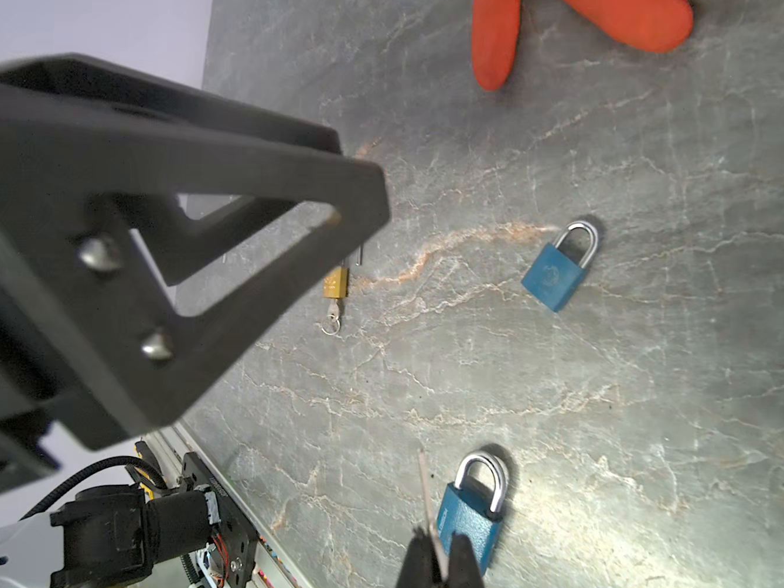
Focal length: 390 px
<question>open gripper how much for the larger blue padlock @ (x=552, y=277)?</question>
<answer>2.4 centimeters</answer>
